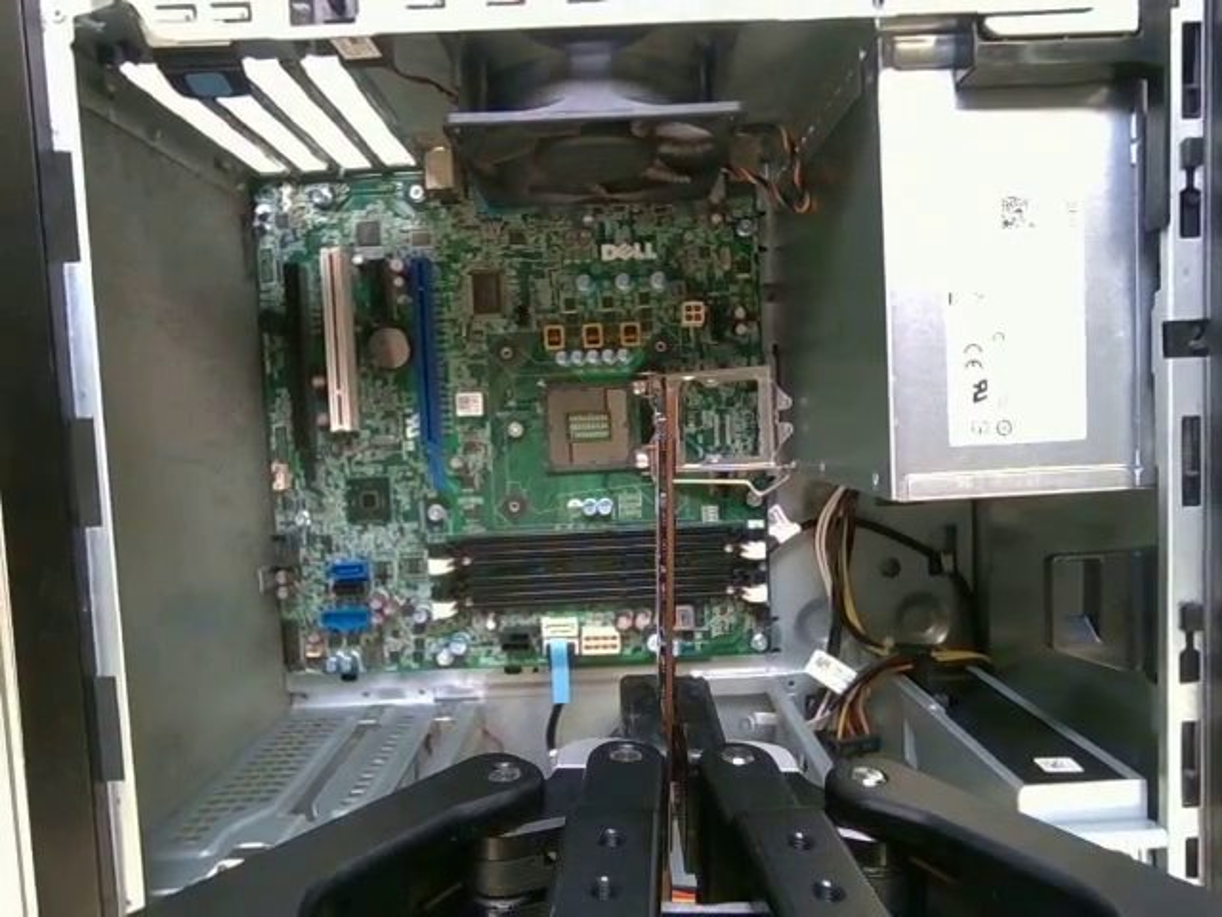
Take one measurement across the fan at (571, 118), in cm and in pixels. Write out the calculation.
Actual size ≈ 8.7 cm
Edge pixels: (447, 122), (735, 114)
Size in pixels = √((735 - 447)² + (122 - 114)²) = 288 px
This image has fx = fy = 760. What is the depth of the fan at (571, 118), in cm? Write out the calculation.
Depth = focal length · actual size / size in pixels = 760 · 8.7 / 288 = 23.0 cm
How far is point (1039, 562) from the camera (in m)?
0.321
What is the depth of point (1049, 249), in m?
0.227
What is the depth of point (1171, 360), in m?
0.220
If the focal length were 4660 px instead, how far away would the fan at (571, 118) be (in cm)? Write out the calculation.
Depth = focal length · actual size / size in pixels = 4660 · 8.7 / 288 = 140.8 cm
